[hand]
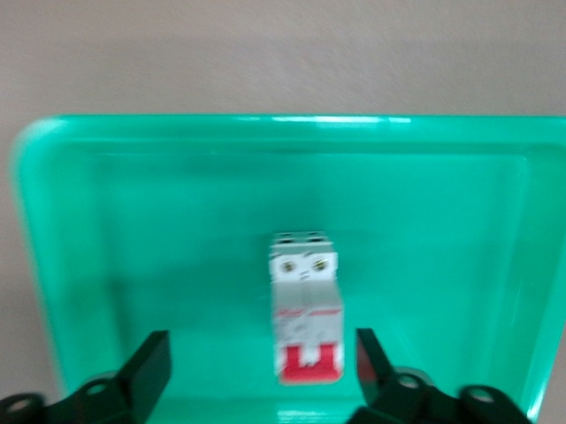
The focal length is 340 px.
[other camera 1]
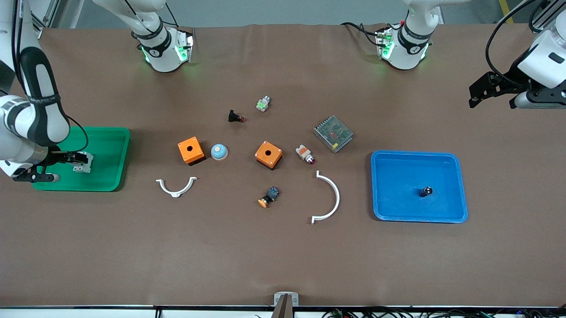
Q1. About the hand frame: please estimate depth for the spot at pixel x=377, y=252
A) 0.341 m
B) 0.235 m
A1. B

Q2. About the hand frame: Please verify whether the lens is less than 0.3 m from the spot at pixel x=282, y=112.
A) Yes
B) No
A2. A

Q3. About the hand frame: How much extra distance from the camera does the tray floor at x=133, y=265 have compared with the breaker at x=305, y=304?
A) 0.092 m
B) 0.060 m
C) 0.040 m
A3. B

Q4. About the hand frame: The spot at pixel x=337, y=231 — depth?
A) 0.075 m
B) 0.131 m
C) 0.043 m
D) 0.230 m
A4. D

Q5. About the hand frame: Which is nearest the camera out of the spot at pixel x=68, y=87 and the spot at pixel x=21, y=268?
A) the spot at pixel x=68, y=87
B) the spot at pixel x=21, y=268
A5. A

